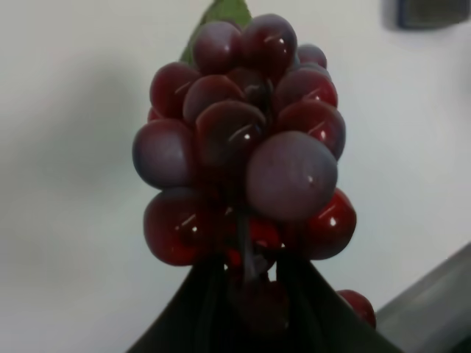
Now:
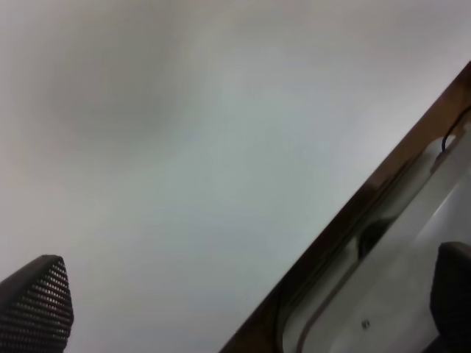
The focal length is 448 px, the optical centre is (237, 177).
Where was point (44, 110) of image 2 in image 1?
[92, 200]
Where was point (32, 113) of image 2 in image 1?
[80, 202]
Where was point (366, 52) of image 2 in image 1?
[421, 186]
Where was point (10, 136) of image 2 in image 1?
[57, 222]
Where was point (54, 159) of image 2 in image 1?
[97, 251]
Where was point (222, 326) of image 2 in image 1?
out of view
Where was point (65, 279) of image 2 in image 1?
on the gripper
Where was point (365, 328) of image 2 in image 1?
out of view
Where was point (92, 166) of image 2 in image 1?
[132, 262]
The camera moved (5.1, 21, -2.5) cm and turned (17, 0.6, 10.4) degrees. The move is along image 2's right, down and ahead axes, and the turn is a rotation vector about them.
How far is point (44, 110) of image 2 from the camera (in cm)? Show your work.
In image 1: (92, 200)
Lens distortion: small
Without the rotation = (92, 200) rotated by (-17, -0.6, -10.4) degrees = (96, 368)
Shift in y = 368 − 110 = 258 px
Pixels from centre = 368 − 177 = 191 px
Depth = (focal length × move down − pixels from centre × move ahead) / shift = (448 × 21 − 191 × (-2.5)) / 258 = (9408 − (-477.5)) / 258 = 9885.5 / 258 = 38.3 cm
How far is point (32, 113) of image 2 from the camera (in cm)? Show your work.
In image 1: (80, 202)
Lens distortion: small
Without the rotation = (80, 202) rotated by (-17, -0.6, -10.4) degrees = (83, 373)
Shift in y = 373 − 113 = 260 px
Pixels from centre = 373 − 177 = 196 px
Depth = (focal length × move down − pixels from centre × move ahead) / shift = (448 × 21 − 196 × (-2.5)) / 260 = (9408 − (-490)) / 260 = 9898 / 260 = 38.1 cm
